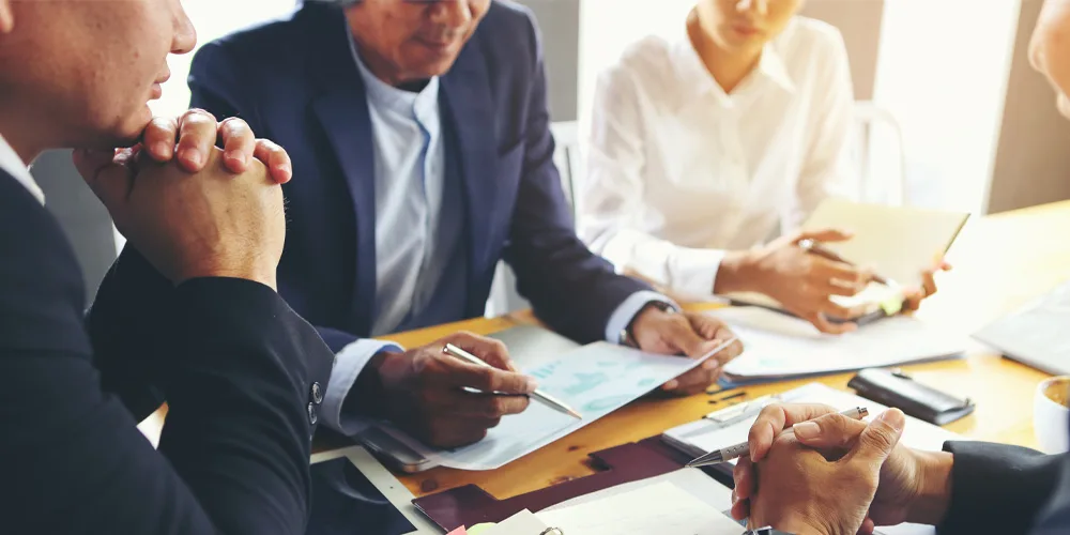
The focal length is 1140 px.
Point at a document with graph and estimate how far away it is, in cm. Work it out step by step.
Location: (574, 387)
Endpoints: (429, 458), (708, 355)
Apparent span = sqrt((708 - 429)^2 + (458 - 355)^2) = 297 px
Physical span: about 24.7 cm
Depth = focal length * physical span / apparent span = 1140 * 24.7 / 297 = 94.8 cm
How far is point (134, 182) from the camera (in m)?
0.695
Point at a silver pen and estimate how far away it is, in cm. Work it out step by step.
Location: (745, 445)
Endpoints: (687, 467), (867, 409)
Apparent span = sqrt((867 - 687)^2 + (467 - 409)^2) = 189 px
Physical span: about 13.2 cm
Depth = focal length * physical span / apparent span = 1140 * 13.2 / 189 = 79.6 cm
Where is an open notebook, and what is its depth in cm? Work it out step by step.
Location: (881, 248)
Endpoints: (724, 295), (968, 216)
Apparent span = sqrt((968 - 724)^2 + (295 - 216)^2) = 256 px
Physical span: about 26.9 cm
Depth = focal length * physical span / apparent span = 1140 * 26.9 / 256 = 119.8 cm
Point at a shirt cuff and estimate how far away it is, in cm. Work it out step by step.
Location: (346, 383)
Endpoints: (333, 428), (367, 339)
Apparent span = sqrt((367 - 333)^2 + (428 - 339)^2) = 95 px
Physical span: about 7.7 cm
Depth = focal length * physical span / apparent span = 1140 * 7.7 / 95 = 92.4 cm
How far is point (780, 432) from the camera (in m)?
0.791
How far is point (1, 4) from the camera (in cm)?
58.5
